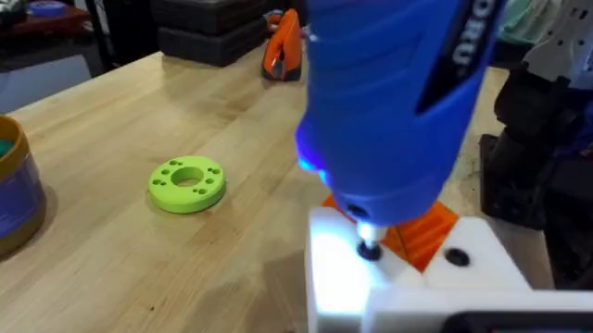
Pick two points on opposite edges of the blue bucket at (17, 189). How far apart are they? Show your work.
Actual size ≈ 11.2 cm
Opposite edges: (23, 130), (23, 245)
Size in the image = 245 − 130 = 115 px
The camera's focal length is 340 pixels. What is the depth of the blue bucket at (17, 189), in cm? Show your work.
Distance = focal length × actual size / size in the image = 340 × 11.2 / 115 = 33.1 cm
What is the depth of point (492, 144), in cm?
52.3
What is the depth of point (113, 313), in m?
0.288
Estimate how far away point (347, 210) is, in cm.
12.2
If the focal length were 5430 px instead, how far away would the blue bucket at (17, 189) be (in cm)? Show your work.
Distance = focal length × actual size / size in the image = 5430 × 11.2 / 115 = 528.8 cm
